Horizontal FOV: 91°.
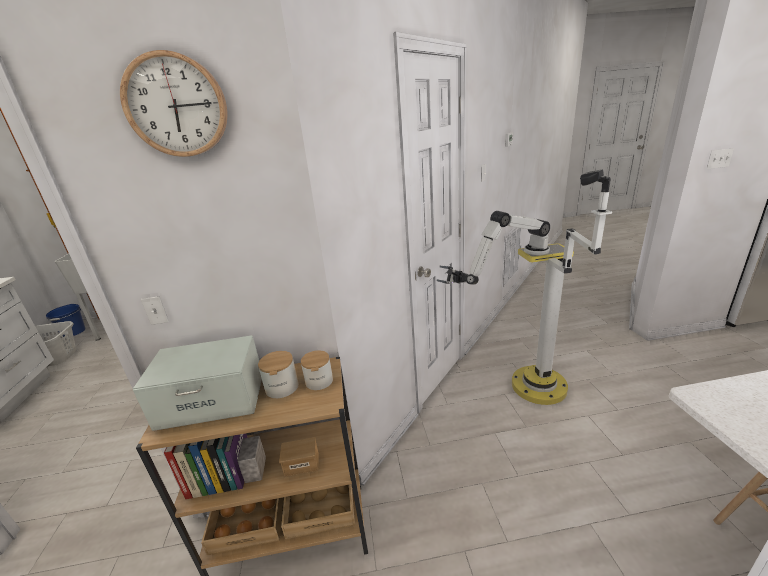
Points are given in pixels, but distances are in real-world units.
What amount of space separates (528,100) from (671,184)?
1.33 metres

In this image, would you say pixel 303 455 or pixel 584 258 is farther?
pixel 584 258

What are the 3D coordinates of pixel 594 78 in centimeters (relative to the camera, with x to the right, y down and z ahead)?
(298.1, -296.6, 533.6)

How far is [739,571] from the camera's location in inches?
60.96

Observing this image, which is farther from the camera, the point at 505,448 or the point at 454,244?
the point at 454,244

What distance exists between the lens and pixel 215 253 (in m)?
1.43

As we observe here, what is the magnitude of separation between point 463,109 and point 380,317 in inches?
52.95

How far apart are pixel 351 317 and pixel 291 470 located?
68.0 centimetres

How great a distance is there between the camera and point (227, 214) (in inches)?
54.09

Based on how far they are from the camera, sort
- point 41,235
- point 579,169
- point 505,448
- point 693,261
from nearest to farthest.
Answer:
point 505,448 → point 693,261 → point 41,235 → point 579,169

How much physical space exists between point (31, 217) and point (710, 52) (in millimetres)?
5663

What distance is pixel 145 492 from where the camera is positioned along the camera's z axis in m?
2.13

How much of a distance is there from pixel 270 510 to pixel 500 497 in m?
1.14

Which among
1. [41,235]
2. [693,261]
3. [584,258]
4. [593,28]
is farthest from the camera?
[593,28]

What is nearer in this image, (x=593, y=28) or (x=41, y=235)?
(x=41, y=235)

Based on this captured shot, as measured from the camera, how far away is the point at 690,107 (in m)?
2.38

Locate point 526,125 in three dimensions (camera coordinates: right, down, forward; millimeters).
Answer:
(1251, -1427, 3309)

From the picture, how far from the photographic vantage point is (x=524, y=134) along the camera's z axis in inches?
130.26

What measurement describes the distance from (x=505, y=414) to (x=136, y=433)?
2.47 m

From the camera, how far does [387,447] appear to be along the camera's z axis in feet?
7.29

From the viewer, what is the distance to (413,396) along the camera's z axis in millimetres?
2414

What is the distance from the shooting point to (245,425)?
1346 millimetres

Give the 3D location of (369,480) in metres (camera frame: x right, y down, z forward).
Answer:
(-0.080, 1.061, 2.077)
